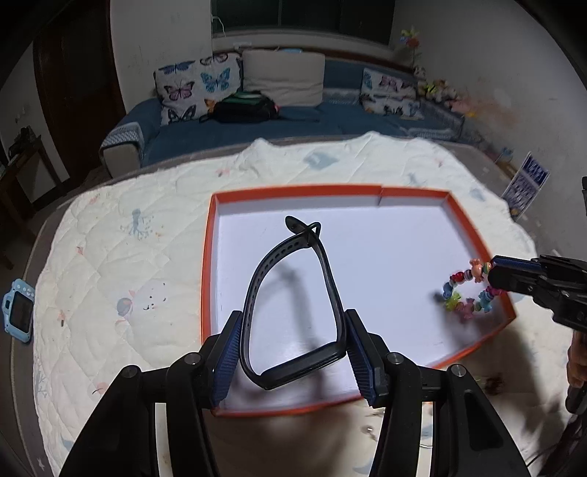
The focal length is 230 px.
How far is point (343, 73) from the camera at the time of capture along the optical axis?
4.453 ft

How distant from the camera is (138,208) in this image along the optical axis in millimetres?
234

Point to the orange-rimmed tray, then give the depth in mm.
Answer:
[294, 191], 219 mm

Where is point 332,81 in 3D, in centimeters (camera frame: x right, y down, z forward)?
(31.1, -139.4, 139.5)

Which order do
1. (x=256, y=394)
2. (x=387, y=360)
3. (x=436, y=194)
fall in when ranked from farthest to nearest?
(x=436, y=194)
(x=256, y=394)
(x=387, y=360)

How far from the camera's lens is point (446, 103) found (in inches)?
52.67

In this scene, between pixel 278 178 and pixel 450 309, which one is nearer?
pixel 450 309

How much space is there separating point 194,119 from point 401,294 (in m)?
1.54

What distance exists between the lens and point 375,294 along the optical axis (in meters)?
0.19

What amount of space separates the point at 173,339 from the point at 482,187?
0.53 m

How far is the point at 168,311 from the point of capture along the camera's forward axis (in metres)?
0.17

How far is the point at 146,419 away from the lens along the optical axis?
0.05m

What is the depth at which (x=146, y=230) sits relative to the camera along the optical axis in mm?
214

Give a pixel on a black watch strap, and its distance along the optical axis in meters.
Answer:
[294,294], 0.182 meters

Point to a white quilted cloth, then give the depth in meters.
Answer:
(110, 257), 0.191 meters

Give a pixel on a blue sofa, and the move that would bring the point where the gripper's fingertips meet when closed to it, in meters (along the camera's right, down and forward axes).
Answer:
(257, 121), offset (-0.211, -0.803, 0.995)

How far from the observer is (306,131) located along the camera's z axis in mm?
1084

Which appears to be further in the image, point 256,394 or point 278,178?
point 278,178

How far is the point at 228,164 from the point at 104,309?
23.8 centimetres

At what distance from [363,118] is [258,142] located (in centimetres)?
138.5

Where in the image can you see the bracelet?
(466, 294)

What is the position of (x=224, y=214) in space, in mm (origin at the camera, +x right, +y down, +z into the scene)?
(-72, -42, 223)
